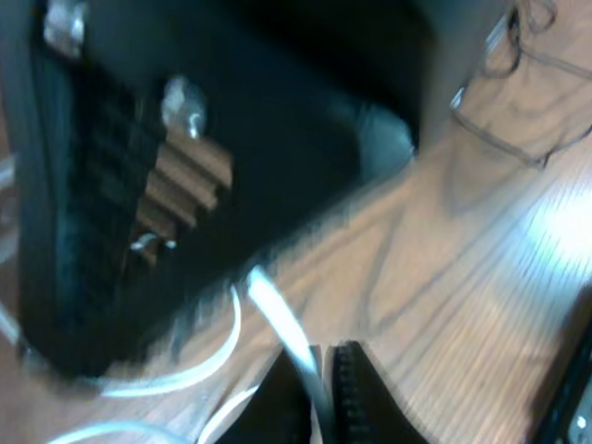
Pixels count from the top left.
Q1. What's nearer the camera in this picture, point [527, 72] or point [516, 379]?
A1. Point [516, 379]

Q2. Work out how far point [56, 291] is from point [537, 102]. Give it in millimeters.
A2. 515 mm

Q3. depth of point [537, 102]
Give it in millimeters.
A3. 446 mm

